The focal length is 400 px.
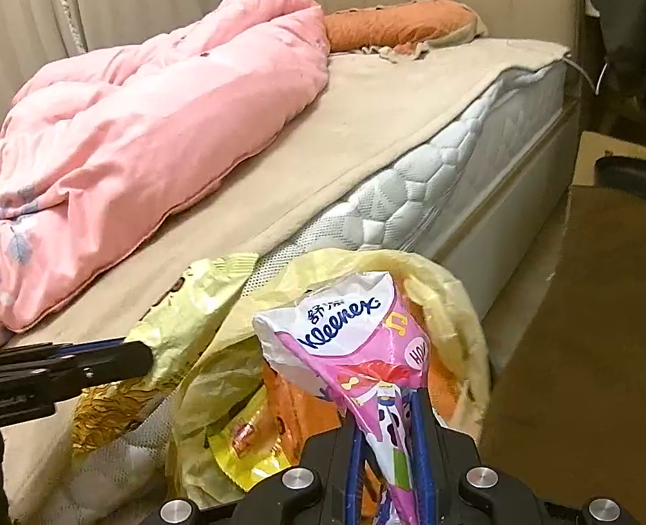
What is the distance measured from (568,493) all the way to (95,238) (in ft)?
1.432

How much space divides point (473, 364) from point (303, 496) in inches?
7.37

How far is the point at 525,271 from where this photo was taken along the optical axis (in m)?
0.936

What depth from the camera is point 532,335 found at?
0.212 m

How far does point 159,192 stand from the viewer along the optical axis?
0.390 meters

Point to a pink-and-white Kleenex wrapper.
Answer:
(352, 334)

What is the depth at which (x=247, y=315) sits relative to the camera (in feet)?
0.920

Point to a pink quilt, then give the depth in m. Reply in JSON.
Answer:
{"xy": [143, 128], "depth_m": 0.386}

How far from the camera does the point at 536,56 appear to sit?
730mm

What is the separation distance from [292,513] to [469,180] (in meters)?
0.574

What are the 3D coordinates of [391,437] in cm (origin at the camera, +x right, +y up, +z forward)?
(1.7, -4.6, 9.6)

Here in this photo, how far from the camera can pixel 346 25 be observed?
0.999 meters

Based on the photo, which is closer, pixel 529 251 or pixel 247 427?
pixel 247 427

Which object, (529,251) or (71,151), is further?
(529,251)

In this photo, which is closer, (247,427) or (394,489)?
(394,489)

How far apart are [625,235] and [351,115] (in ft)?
1.362

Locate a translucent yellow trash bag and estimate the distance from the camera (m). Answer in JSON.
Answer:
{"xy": [452, 289], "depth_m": 0.241}

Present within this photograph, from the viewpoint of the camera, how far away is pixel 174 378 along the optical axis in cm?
20.5

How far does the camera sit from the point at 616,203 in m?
0.280

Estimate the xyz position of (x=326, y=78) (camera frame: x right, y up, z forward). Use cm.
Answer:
(-0.3, 35.6, 71.7)
